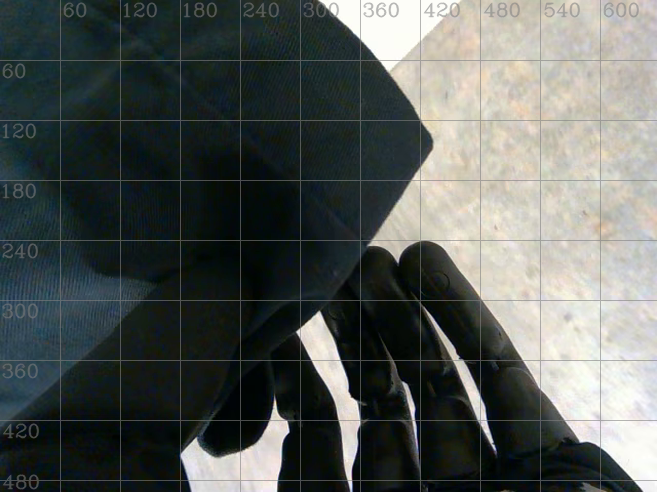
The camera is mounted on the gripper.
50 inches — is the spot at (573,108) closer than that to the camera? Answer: Yes
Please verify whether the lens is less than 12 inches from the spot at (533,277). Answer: No
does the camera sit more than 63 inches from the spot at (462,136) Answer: No
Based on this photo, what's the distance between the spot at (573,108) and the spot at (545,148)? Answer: 2.6 inches
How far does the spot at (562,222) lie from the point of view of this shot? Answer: 23.5 inches
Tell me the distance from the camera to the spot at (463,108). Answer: 25.1 inches
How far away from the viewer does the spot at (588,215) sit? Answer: 23.0 inches
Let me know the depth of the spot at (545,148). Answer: 23.6 inches
